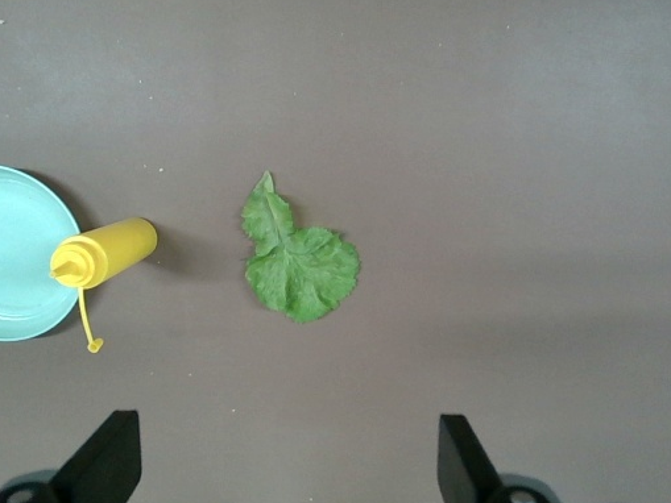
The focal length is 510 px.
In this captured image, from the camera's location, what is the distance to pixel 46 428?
2.031 feet

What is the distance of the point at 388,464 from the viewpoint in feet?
2.058

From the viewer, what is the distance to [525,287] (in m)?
0.583

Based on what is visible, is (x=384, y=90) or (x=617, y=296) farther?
(x=617, y=296)

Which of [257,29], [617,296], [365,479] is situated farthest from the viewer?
[365,479]

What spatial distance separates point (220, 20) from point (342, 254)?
0.919 feet

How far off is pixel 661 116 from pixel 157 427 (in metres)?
0.674

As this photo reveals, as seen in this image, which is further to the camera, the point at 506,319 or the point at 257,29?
the point at 506,319

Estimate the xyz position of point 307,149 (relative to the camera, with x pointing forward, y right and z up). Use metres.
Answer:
(0.552, -0.030, 0.111)

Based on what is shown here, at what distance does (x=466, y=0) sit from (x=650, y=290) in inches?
15.08

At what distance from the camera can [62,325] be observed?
23.32 inches

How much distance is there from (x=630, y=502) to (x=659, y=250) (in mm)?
318

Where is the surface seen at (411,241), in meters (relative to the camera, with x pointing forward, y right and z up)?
(0.573, 0.085, 0.011)

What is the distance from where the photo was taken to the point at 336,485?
63.4 centimetres

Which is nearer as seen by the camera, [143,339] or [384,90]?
[384,90]

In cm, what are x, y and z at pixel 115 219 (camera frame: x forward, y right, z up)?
(56.6, -24.7, 3.6)

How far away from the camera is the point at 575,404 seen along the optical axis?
0.612 meters

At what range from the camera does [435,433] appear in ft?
2.030

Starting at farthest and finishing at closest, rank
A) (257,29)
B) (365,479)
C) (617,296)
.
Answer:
(365,479) > (617,296) > (257,29)

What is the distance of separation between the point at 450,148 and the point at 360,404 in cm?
31.5

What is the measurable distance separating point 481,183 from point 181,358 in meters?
0.399

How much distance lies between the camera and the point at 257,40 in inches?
20.82

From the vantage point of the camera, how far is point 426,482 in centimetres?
63.3
